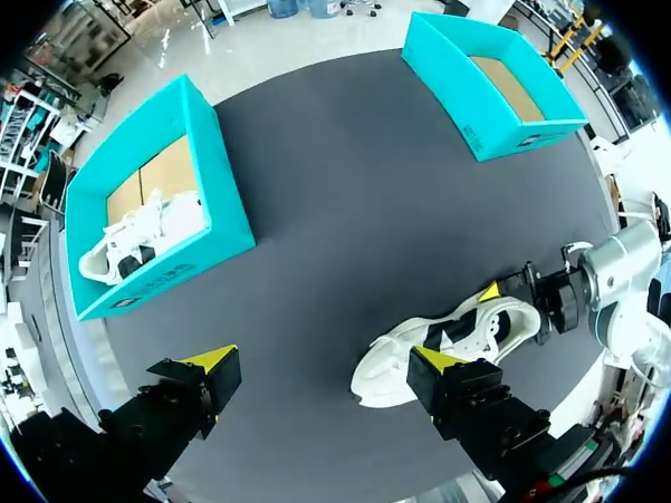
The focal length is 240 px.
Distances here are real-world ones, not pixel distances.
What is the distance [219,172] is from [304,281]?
202 millimetres

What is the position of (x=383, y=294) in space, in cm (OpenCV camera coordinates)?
(7.1, 6.4, 34.1)

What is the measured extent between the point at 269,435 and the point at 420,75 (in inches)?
30.21

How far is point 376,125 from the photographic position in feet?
1.195

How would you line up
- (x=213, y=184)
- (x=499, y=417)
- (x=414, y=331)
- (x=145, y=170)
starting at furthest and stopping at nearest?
(x=145, y=170), (x=414, y=331), (x=213, y=184), (x=499, y=417)

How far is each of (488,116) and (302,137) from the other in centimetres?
31.4

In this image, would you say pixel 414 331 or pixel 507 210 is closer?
pixel 414 331

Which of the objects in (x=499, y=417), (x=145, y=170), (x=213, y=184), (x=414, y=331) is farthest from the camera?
(x=145, y=170)

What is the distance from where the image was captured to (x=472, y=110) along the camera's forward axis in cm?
29.7

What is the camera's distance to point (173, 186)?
1.183 feet

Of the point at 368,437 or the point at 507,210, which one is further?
the point at 507,210

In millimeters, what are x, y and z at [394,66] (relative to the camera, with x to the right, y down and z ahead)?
(131, -397, 378)

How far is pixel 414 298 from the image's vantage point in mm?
339

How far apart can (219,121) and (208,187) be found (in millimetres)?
248

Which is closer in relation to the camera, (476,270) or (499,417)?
(499,417)

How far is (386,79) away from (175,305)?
1.935 ft

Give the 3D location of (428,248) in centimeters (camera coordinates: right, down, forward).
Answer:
(14.3, -0.6, 34.5)

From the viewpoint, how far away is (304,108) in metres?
0.370

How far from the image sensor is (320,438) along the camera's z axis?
320 mm

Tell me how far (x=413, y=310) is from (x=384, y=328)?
0.052m

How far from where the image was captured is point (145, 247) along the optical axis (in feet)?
0.903

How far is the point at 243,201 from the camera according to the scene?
357 mm

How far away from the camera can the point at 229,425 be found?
325 millimetres
